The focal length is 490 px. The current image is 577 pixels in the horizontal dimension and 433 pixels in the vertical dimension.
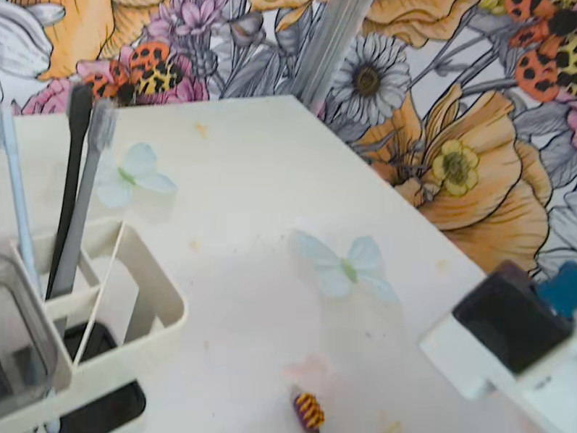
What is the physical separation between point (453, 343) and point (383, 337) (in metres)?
0.26

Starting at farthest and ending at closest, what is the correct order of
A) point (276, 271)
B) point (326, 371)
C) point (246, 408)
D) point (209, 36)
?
point (209, 36) → point (276, 271) → point (326, 371) → point (246, 408)

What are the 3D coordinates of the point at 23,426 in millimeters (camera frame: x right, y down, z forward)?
(-118, 88, 196)

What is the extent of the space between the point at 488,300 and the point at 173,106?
0.49m

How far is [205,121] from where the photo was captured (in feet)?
2.04

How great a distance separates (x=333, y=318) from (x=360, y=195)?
0.21 meters

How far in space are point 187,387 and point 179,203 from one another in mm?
196

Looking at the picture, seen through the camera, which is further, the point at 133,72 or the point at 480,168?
the point at 480,168

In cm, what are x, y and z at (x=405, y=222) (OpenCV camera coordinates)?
(12.9, 0.7, 63.1)

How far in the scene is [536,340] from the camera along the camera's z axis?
207 millimetres

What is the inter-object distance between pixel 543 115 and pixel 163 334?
0.53m

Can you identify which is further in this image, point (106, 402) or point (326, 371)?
point (326, 371)

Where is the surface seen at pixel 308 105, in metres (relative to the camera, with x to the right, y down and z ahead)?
(0.022, -0.167, 0.812)

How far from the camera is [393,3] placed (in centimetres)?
70.6

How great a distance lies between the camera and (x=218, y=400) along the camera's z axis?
1.147ft

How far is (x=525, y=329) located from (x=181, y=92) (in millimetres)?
535

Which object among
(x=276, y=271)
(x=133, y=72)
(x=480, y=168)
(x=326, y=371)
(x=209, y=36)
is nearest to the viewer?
(x=326, y=371)

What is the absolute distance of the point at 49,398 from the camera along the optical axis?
20.1 centimetres

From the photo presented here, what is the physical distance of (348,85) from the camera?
2.559ft

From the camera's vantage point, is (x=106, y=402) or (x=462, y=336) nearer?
(x=462, y=336)

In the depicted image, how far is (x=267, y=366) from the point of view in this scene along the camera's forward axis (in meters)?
0.39

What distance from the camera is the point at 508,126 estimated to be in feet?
2.11

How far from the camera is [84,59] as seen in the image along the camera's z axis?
51.6cm
